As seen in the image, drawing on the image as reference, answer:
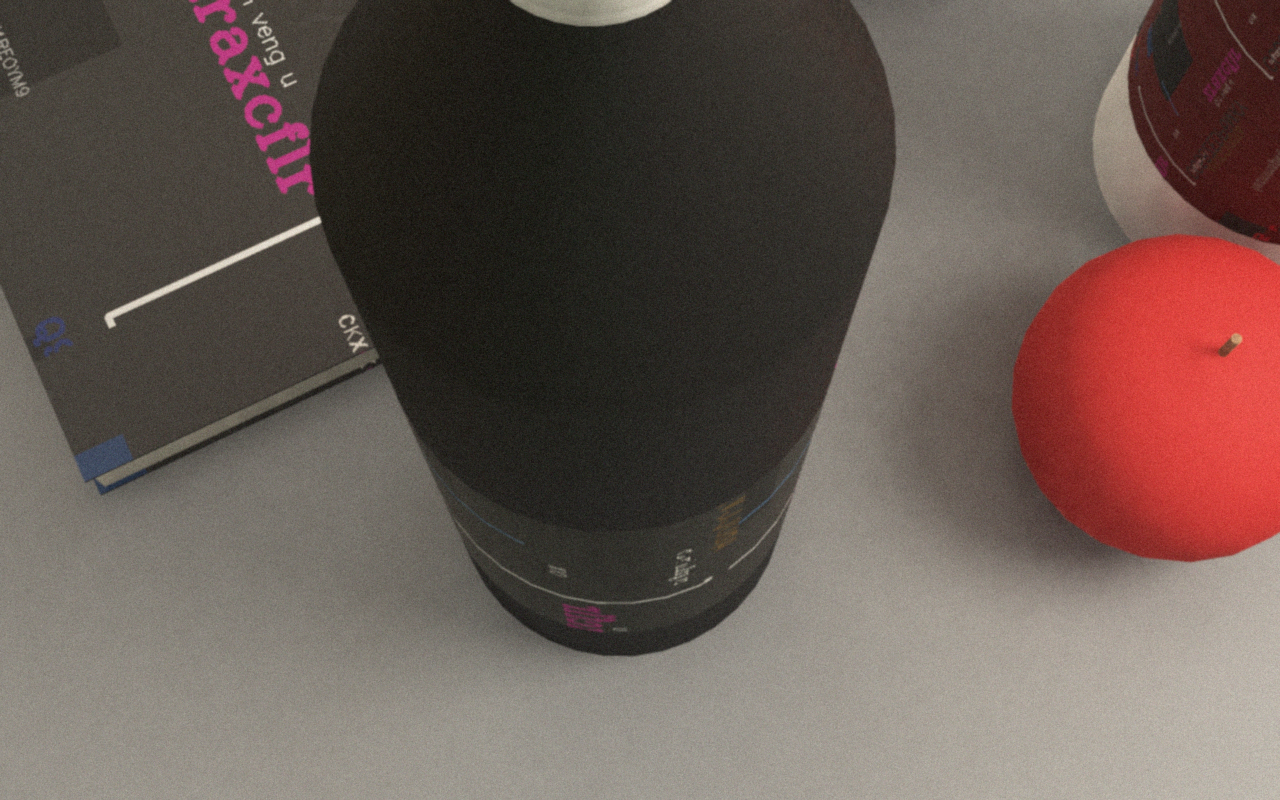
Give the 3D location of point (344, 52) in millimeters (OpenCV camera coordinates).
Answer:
(-43, -51, 268)

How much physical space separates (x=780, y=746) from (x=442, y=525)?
10.7 cm

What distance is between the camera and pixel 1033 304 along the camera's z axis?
20.24 inches

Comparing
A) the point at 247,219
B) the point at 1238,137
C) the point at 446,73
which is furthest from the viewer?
the point at 247,219

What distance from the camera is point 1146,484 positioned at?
0.435 m

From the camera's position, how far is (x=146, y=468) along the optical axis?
0.500m

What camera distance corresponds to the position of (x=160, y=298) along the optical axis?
0.499 metres

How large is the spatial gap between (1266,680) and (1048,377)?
0.109m

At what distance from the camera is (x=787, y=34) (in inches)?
9.49

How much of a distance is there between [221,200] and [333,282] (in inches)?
1.57

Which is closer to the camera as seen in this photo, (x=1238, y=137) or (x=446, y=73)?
(x=446, y=73)

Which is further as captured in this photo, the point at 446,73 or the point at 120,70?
the point at 120,70

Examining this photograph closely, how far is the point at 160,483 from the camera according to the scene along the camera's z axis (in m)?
0.500

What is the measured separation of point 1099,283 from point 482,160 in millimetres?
251

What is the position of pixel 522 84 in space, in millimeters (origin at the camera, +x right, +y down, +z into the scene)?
(-14, -38, 224)

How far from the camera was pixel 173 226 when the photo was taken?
505 mm

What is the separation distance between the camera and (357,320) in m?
0.497

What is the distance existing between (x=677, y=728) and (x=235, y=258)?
6.86 inches

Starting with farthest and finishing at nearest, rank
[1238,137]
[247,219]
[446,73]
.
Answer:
[247,219]
[1238,137]
[446,73]

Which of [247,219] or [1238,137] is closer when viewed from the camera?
[1238,137]

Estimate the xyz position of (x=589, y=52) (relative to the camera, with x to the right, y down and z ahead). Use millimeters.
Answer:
(-6, -41, 217)

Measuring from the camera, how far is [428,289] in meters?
0.256
